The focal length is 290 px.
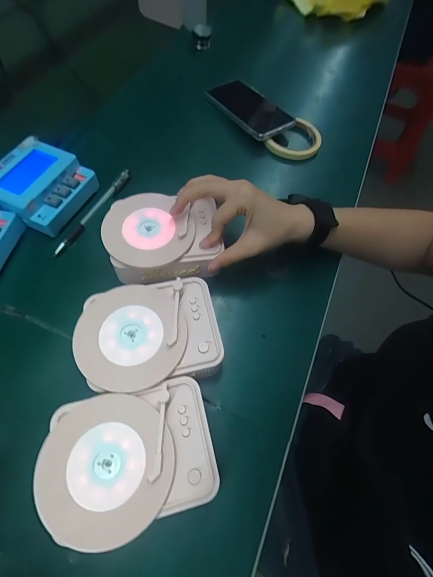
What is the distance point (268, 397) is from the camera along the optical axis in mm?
309

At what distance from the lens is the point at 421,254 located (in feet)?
1.195

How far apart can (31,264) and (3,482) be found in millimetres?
223

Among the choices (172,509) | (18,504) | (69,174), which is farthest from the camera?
(69,174)

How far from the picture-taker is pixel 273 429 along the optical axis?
11.45 inches

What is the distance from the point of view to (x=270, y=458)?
0.277 meters

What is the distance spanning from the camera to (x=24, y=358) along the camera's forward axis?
12.16 inches

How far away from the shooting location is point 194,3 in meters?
0.628

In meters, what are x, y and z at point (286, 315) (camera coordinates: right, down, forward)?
(0.085, 0.032, 0.357)

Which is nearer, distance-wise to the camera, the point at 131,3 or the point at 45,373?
the point at 45,373

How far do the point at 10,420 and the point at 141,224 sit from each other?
235 mm

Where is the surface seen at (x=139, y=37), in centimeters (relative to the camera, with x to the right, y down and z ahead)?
(-18.3, -59.7, 70.2)

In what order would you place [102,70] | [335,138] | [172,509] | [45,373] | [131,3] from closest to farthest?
1. [172,509]
2. [45,373]
3. [131,3]
4. [102,70]
5. [335,138]

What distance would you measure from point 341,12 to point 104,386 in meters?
0.965

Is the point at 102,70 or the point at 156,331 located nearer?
the point at 156,331

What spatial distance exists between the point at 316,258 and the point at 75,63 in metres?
0.893

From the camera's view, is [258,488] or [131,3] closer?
[258,488]

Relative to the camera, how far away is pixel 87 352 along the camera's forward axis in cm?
26.3

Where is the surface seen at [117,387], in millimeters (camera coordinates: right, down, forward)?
(-85, 85, 252)

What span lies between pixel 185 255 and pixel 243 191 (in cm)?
9.1

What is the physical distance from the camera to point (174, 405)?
25.4 centimetres

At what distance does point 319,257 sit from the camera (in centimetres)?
36.8

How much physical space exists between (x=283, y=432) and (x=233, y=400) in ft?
0.186
